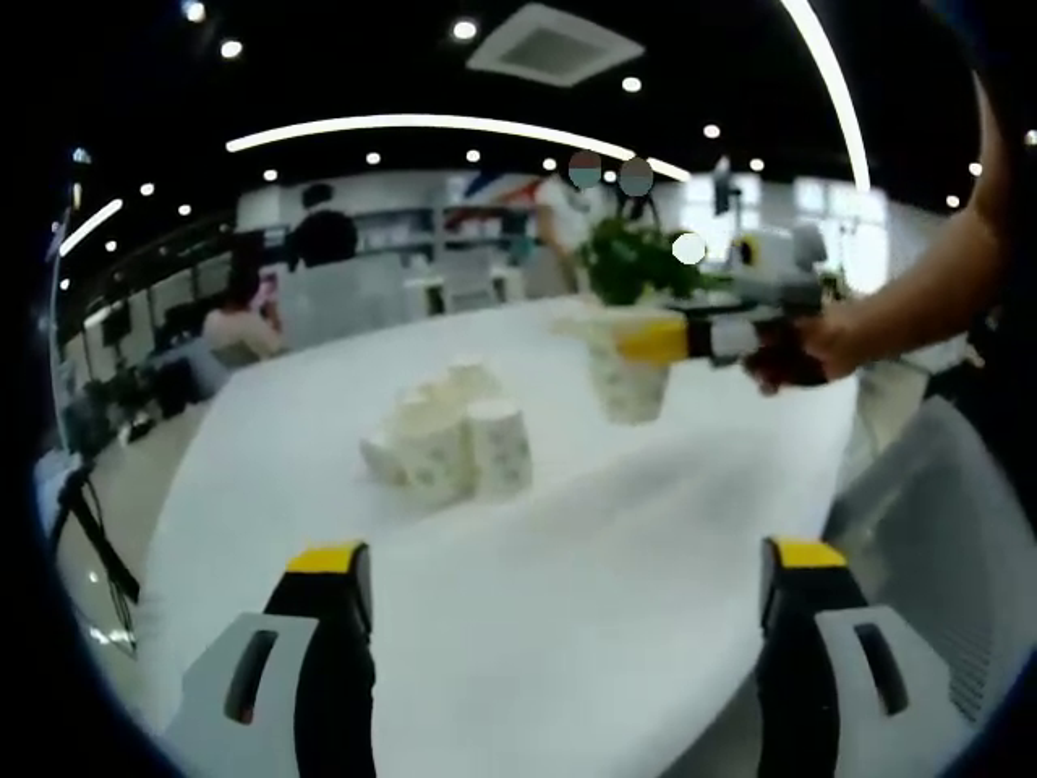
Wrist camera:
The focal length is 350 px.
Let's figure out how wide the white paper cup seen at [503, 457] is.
4.8 cm

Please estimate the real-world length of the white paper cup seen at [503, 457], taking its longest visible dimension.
8.8 cm

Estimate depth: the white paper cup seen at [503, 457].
29.5 cm

